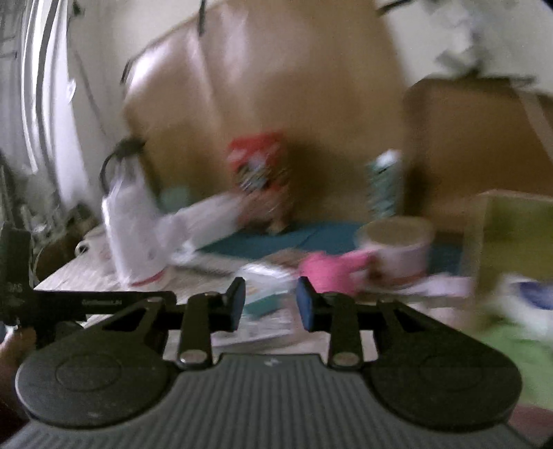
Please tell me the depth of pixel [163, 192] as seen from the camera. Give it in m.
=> It's roughly 0.625 m from the lens.
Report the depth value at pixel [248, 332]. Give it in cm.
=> Around 22.6 cm.
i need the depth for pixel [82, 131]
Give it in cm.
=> The depth is 66.4 cm.
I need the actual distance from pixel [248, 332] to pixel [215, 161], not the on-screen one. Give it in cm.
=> Roughly 46.2 cm in a straight line.
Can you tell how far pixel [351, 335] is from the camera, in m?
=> 0.066 m.
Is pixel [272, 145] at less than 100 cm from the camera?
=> Yes.
